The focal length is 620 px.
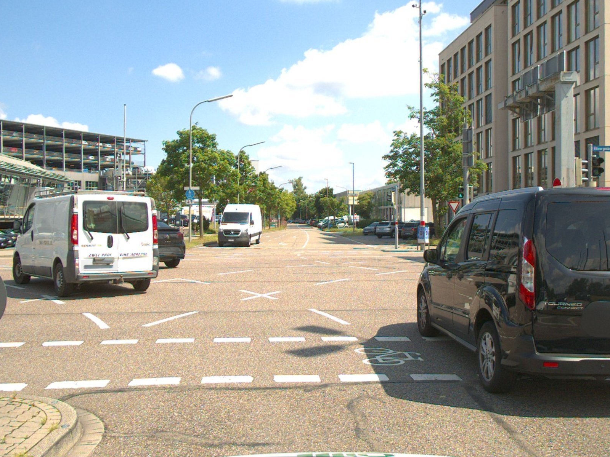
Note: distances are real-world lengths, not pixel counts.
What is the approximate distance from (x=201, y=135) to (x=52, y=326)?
3548 centimetres

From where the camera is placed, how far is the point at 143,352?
731 centimetres

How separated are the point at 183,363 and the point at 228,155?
3869 centimetres

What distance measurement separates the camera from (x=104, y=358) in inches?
276

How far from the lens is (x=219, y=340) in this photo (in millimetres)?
7944

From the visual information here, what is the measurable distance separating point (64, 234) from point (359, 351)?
7216 millimetres

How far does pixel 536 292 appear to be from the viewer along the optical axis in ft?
16.3

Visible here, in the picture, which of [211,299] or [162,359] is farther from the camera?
[211,299]

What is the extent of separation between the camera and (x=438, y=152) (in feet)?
145

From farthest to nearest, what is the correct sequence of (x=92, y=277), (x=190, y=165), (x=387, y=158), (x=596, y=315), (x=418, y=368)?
(x=387, y=158) > (x=190, y=165) > (x=92, y=277) > (x=418, y=368) > (x=596, y=315)

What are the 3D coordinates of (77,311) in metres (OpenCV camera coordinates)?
(-3.79, 1.32, 10.33)

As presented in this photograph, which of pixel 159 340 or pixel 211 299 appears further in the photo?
pixel 211 299

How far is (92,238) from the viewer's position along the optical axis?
38.1 feet

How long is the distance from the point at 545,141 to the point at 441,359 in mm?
50945

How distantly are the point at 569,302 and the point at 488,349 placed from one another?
2257 mm

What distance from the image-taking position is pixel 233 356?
7.03m

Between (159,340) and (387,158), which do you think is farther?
(387,158)

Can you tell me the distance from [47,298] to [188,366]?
650cm

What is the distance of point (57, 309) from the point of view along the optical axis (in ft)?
34.5

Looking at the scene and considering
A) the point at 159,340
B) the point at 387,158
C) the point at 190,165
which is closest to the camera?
the point at 159,340

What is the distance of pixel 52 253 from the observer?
1275cm

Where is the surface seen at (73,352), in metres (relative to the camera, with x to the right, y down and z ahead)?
(-2.75, 1.40, 7.33)

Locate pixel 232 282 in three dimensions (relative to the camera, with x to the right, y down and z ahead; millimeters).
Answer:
(-1713, 1214, 14604)
